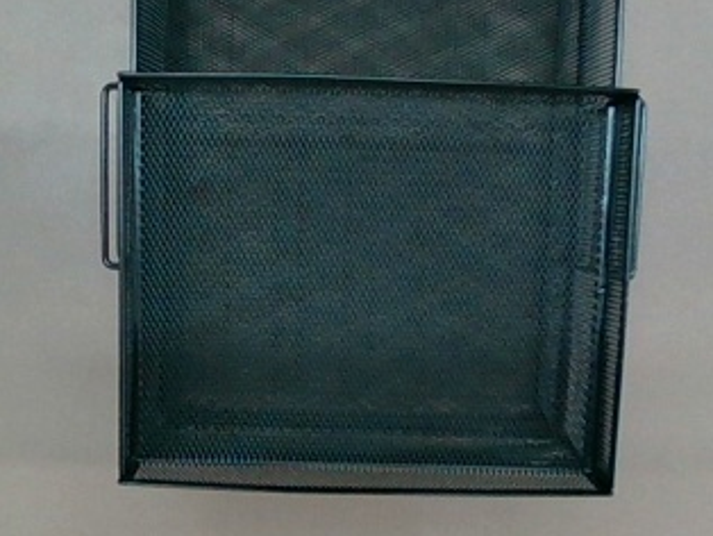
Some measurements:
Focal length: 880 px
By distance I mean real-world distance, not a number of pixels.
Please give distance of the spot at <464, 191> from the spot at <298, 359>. 154 mm
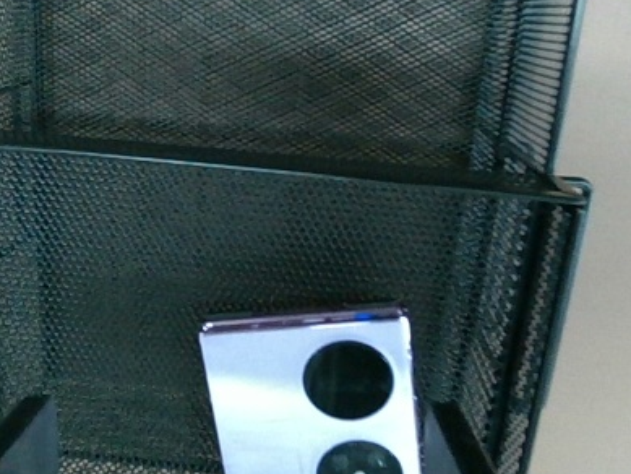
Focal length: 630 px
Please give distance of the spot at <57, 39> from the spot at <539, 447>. 374 mm
